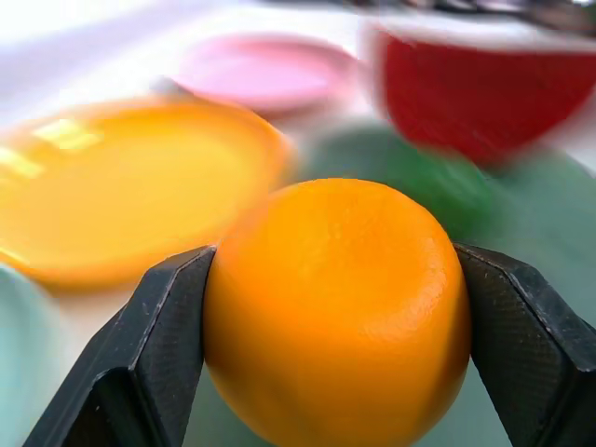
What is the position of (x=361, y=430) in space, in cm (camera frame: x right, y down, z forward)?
(1.2, 3.9, 6.8)

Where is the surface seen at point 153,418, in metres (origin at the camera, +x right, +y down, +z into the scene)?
(-0.024, 0.032, 0.060)

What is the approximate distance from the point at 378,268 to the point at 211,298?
37 mm

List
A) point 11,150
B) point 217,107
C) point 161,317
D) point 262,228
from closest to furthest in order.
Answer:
point 161,317, point 262,228, point 11,150, point 217,107

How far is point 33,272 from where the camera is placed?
17.4 centimetres

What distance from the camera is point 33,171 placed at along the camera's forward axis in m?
0.249

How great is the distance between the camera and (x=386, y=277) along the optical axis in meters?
0.076

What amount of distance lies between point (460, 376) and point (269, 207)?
58 millimetres

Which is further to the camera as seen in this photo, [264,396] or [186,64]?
[186,64]

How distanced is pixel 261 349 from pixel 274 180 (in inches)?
7.17

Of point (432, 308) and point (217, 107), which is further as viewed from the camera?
point (217, 107)

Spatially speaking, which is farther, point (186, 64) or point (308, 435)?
point (186, 64)

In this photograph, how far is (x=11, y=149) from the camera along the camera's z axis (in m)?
0.252

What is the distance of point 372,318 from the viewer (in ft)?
0.229

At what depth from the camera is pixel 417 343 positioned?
2.76 inches

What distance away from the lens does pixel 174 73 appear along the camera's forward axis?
369mm

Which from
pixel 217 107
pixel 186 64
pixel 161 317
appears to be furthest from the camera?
pixel 186 64

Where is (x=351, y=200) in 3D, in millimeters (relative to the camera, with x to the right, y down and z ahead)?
(13, -6, 92)

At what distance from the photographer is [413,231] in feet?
0.279

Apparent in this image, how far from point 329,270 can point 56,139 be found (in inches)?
11.05

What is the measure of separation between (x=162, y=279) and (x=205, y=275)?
0.016 m

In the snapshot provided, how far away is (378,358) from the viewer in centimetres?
6.7

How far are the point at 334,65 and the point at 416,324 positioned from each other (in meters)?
0.388
